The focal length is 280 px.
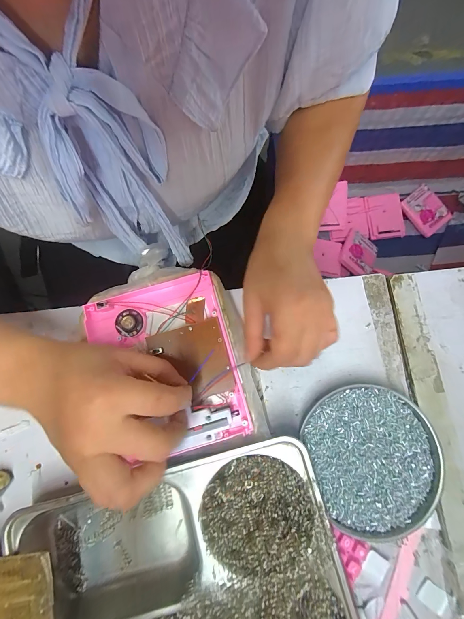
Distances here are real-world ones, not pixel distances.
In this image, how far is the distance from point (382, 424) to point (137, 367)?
0.240 meters

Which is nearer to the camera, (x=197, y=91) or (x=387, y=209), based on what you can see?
(x=197, y=91)

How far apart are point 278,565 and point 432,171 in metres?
1.421

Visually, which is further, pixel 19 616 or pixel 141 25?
pixel 19 616

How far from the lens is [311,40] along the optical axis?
19.7cm

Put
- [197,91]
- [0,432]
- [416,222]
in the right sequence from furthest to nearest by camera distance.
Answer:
1. [416,222]
2. [0,432]
3. [197,91]

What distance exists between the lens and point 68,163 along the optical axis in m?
0.188

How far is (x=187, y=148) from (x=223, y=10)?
84mm

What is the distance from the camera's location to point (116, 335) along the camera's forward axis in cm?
28.3

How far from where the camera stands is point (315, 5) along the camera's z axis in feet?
0.581

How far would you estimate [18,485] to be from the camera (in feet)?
0.961

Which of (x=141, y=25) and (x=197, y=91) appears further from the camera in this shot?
(x=197, y=91)

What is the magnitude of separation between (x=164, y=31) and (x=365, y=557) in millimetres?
445

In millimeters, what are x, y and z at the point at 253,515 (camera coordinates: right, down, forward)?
(19, 179, 242)

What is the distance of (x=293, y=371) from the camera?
311mm

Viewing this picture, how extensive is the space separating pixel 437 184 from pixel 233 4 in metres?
1.310

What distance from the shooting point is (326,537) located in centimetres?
23.3

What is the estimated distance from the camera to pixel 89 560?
275 mm

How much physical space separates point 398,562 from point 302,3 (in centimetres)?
46.6

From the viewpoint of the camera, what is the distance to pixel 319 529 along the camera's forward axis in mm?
235

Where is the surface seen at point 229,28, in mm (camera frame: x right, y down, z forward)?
(-1, -170, 169)

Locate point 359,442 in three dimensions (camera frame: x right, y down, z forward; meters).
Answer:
(0.126, 0.132, 0.276)

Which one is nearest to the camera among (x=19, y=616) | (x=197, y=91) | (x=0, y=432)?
(x=197, y=91)
